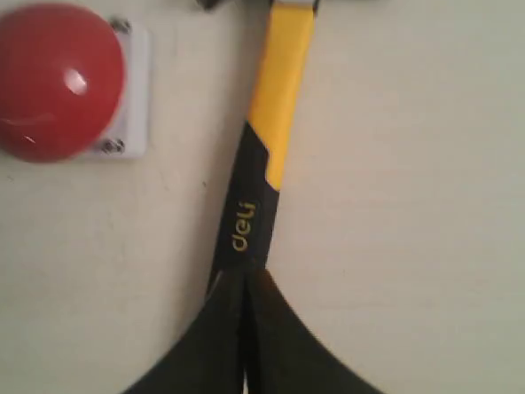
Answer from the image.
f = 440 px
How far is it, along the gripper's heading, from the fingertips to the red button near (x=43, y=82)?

Looks like 13.1 centimetres.

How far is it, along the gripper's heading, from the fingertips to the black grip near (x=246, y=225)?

Looks like 11.9 centimetres.

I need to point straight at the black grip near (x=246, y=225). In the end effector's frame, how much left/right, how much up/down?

You'd move 0.4 centimetres right and 3.5 centimetres down.

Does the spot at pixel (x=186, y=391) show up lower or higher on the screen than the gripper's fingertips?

In the image, the spot at pixel (x=186, y=391) appears lower than the gripper's fingertips.

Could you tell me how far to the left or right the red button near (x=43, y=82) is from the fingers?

Something like 10.1 centimetres left.

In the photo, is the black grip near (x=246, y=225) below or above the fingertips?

The black grip near (x=246, y=225) appears above the fingertips in the photo.

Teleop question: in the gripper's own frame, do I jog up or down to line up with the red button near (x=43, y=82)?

Move the gripper up.

